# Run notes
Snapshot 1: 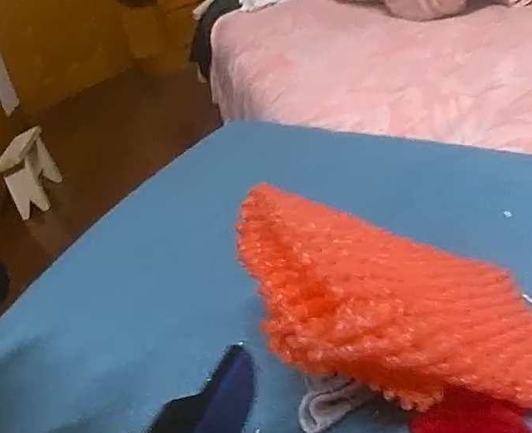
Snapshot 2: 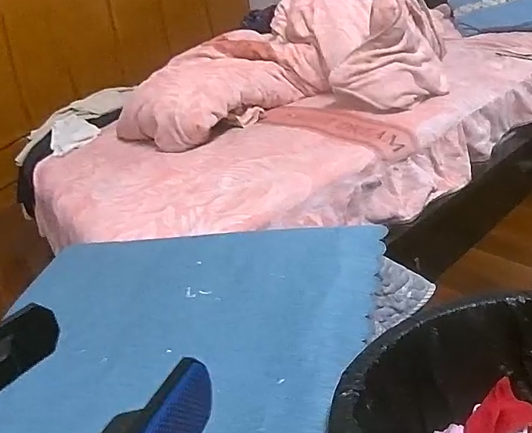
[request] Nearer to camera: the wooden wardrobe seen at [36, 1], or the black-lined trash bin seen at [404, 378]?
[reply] the black-lined trash bin
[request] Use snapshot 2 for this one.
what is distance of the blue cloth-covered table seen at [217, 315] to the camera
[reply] 0.578 metres
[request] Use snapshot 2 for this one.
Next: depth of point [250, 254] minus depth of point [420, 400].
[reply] 0.240 metres
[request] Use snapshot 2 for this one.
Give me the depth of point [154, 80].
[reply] 1.489 metres
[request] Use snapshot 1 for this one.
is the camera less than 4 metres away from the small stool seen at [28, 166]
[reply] yep
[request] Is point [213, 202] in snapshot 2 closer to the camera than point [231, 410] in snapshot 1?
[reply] nope
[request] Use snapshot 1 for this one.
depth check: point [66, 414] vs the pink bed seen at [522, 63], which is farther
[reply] the pink bed seen at [522, 63]
